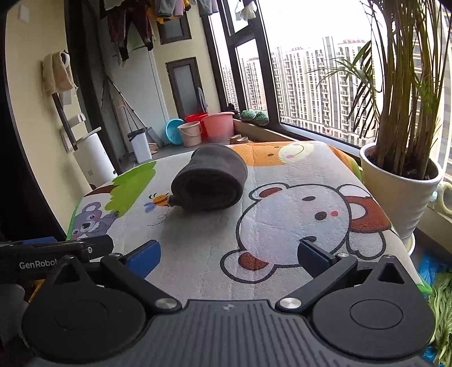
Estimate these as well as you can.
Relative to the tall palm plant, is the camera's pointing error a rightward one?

no

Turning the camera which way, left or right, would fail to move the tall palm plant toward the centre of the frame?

left

